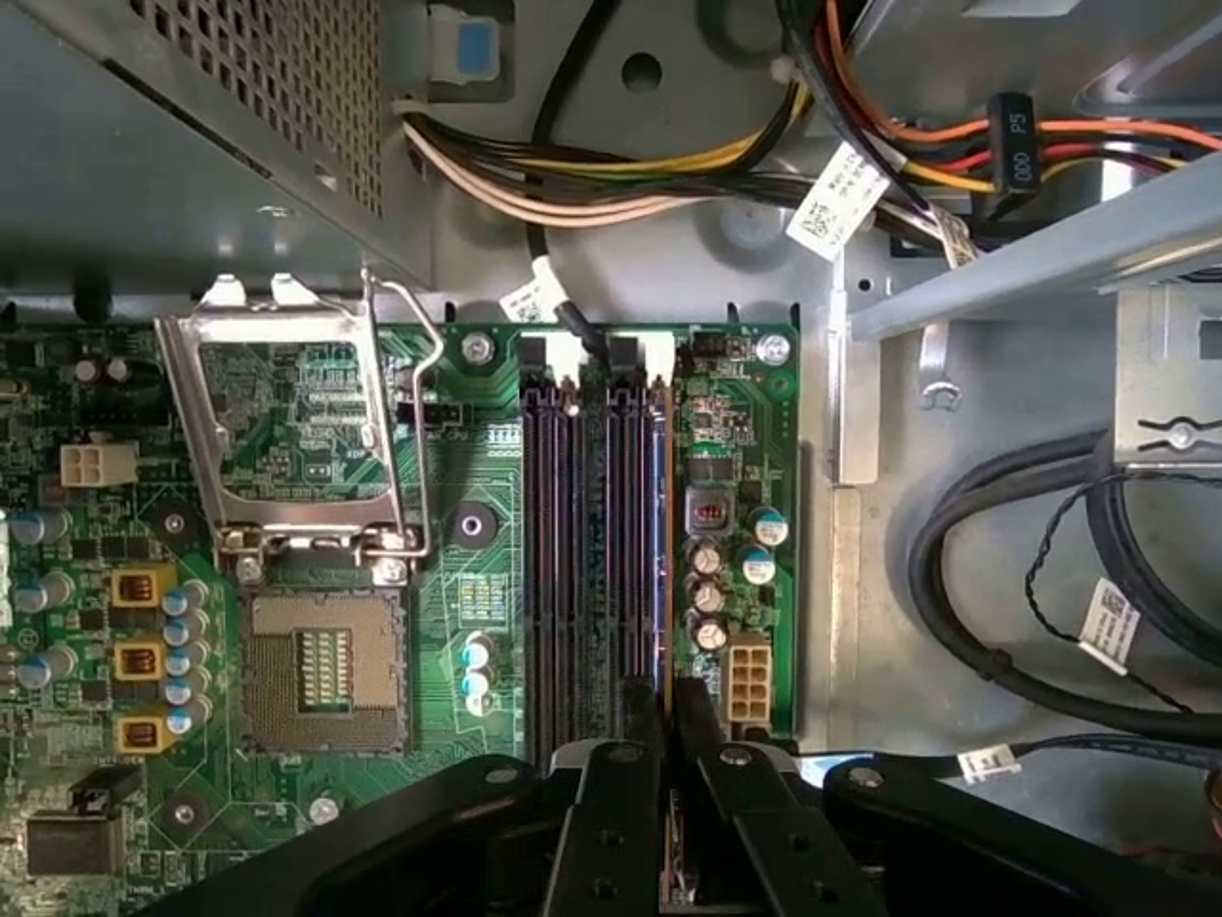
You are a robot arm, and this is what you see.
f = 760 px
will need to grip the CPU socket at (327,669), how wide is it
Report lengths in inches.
1.5 inches.
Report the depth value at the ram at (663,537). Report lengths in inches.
6.9 inches.
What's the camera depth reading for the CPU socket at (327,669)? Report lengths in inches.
7.4 inches.
